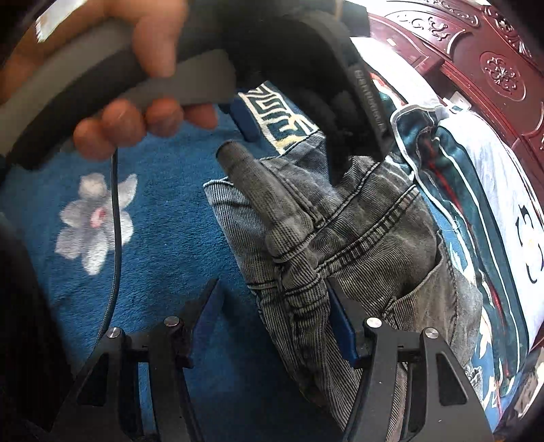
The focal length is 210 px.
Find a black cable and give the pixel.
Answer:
(115, 217)

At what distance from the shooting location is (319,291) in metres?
0.097

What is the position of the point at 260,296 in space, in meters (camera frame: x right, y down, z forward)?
(-0.005, 0.037, 0.106)

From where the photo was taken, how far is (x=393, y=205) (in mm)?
134

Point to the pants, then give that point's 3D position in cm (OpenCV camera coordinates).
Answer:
(357, 245), at (5.5, 1.2, 12.4)

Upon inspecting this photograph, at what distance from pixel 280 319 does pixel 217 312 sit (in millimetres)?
33

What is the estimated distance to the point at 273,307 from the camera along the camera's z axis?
0.102 metres

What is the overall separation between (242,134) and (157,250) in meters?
0.132

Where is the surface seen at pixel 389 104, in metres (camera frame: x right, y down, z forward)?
(0.194, -0.199, 0.257)

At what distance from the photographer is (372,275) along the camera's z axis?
0.372 feet

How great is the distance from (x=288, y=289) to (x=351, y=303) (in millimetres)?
31

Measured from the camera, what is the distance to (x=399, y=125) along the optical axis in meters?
0.256

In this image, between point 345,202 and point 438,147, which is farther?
point 438,147

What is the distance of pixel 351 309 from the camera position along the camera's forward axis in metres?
0.083

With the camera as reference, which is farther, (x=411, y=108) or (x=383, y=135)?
(x=411, y=108)

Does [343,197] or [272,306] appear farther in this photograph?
[343,197]

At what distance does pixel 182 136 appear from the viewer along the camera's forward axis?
16.6 cm

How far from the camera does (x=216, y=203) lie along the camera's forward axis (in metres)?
0.112

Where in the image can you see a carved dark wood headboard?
(476, 57)

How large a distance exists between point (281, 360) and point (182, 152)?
16.9cm
